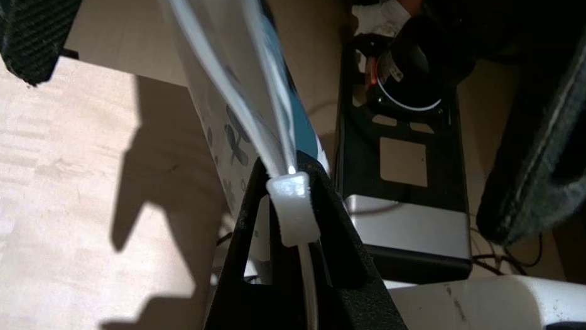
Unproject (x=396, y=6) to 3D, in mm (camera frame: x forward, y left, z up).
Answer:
(1180, -285, 442)

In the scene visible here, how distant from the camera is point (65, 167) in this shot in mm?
262

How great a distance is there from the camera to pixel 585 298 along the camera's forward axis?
0.195m

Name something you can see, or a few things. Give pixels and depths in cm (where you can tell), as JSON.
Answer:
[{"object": "white plastic toiletry stick", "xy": [293, 210]}, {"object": "pale wooden bench", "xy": [5, 206], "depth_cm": 24.1}]

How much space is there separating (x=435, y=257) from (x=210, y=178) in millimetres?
261

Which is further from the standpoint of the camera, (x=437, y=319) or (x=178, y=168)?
(x=178, y=168)

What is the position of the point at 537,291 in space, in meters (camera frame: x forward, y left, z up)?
(0.191, -0.108, -0.056)

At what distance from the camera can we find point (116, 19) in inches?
44.25

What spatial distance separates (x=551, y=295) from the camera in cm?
19.1

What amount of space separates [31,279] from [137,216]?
0.240 ft

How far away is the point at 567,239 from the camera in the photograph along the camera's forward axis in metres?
1.406

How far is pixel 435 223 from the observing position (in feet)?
1.478

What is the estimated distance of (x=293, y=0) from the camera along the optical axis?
1.383m

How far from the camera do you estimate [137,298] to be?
0.248 metres

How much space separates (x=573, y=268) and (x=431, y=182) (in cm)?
119.5

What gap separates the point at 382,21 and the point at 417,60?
0.823 m

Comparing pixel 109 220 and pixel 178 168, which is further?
pixel 178 168
